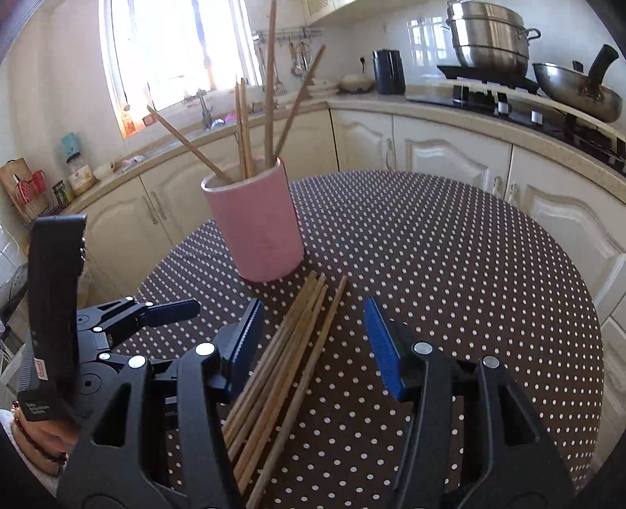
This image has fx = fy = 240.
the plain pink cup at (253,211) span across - 7.6 centimeters
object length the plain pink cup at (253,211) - 12.1 centimeters
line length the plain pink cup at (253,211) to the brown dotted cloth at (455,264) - 20.4 centimeters
